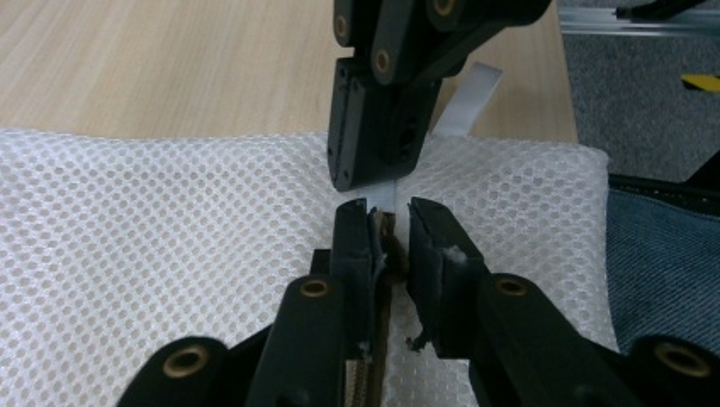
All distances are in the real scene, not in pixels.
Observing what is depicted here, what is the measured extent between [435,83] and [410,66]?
16 millimetres

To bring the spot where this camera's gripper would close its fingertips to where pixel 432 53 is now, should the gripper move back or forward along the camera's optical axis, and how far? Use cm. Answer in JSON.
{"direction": "back", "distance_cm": 3.8}

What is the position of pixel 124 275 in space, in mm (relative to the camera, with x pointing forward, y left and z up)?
(116, 75, -23)

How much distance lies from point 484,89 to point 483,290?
0.090m

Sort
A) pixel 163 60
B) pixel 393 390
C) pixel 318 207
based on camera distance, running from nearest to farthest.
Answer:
1. pixel 393 390
2. pixel 318 207
3. pixel 163 60

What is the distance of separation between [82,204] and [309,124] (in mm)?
83

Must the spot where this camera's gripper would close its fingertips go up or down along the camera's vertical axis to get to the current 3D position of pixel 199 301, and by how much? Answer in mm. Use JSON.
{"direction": "down", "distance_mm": 22}

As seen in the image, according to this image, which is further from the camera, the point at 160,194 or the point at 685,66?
the point at 685,66

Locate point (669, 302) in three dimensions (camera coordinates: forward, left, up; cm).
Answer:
(14.0, -11.9, -3.8)

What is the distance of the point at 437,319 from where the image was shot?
0.226 ft

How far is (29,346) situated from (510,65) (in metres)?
0.188

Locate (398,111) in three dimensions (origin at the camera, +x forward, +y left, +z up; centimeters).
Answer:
(9.3, -1.0, 2.3)

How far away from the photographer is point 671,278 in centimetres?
14.4

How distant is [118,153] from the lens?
0.131 m

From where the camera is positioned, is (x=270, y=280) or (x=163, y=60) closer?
(x=270, y=280)

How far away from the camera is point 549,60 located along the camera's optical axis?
14.5cm

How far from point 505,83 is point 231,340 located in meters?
0.130

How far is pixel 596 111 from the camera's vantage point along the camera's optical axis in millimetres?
824

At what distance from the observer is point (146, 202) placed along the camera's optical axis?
0.411ft

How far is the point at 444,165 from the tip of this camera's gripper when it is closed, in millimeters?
27

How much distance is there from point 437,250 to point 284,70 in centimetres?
11.6

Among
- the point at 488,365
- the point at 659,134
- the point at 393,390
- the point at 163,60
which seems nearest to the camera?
the point at 488,365

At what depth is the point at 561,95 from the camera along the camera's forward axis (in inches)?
5.40

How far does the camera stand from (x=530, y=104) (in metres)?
0.136

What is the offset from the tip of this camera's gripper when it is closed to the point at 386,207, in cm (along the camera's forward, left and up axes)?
(0.2, 0.1, 0.6)

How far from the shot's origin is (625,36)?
90.9cm
